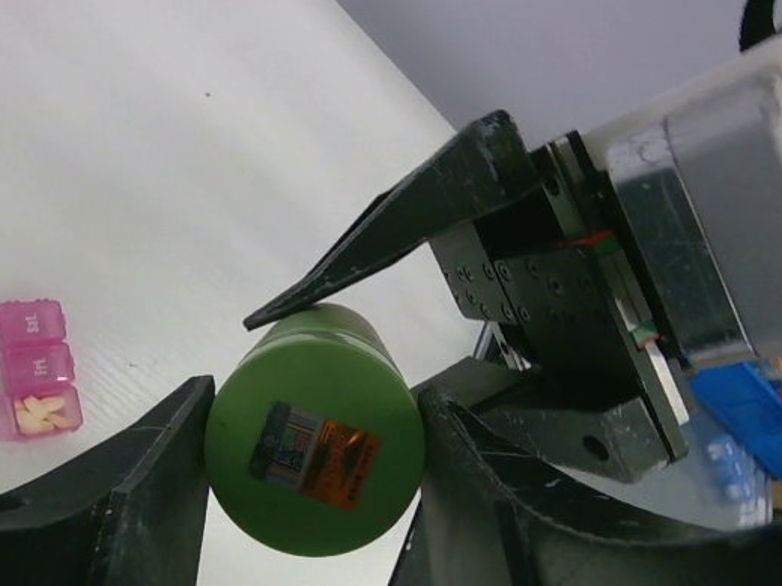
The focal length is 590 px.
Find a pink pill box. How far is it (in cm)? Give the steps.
Position in the image: (36, 404)
Endpoints: (12, 303), (34, 438)
Apparent size = √((34 − 12)² + (438 − 303)²) = 137 px
Real size ≈ 8.4 cm
Depth = focal length × real size / apparent size = 590 × 8.4 / 137 = 36.2 cm
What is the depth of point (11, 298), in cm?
38.2
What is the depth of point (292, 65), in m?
0.603
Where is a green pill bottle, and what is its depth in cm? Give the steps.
Position in the image: (313, 433)
Endpoints: (212, 488), (408, 390)
Apparent size = √((408 − 212)² + (488 − 390)²) = 219 px
Real size ≈ 4.8 cm
Depth = focal length × real size / apparent size = 590 × 4.8 / 219 = 12.9 cm
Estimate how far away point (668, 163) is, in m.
0.086
